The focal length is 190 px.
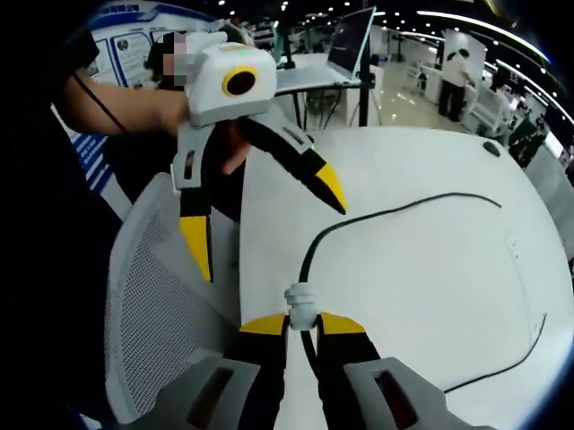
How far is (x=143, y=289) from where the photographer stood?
17.4 centimetres

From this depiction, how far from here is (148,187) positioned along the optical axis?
0.208 meters

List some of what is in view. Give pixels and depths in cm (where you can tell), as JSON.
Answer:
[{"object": "cable", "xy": [395, 210]}, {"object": "gland", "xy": [302, 305], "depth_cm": 11.0}]

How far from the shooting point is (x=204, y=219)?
126 mm

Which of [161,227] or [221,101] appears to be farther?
[161,227]

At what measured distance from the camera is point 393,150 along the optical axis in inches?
16.56

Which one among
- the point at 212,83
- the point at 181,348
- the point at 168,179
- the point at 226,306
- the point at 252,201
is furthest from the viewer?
the point at 252,201

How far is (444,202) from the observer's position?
310 millimetres

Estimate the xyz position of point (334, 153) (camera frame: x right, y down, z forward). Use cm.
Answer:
(9.2, -16.5, 42.7)

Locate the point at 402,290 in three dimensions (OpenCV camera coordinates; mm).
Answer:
(156, 100, 234)

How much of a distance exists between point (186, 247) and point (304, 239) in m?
0.186

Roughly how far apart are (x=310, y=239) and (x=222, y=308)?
18.0 cm

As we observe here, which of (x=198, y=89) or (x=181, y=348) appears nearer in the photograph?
(x=198, y=89)

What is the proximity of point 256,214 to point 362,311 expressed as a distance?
242 millimetres

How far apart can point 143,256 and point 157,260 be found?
22 mm

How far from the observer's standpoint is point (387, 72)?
3.493 metres

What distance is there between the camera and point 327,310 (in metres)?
0.236

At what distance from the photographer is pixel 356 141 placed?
452 mm
